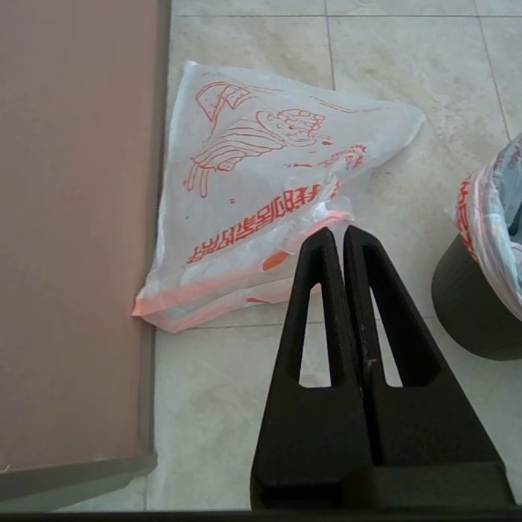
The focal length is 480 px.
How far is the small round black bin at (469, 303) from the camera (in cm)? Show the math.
Real size: about 16.8 cm
Edge pixels: (435, 268), (521, 358)
Size in pixels = sqrt((521 - 435)^2 + (358 - 268)^2) = 124 px
Depth = focal length * real size / size in pixels = 480 * 16.8 / 124 = 65.0 cm
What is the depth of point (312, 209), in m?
0.44
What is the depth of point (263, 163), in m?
0.58
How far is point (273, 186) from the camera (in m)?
0.52
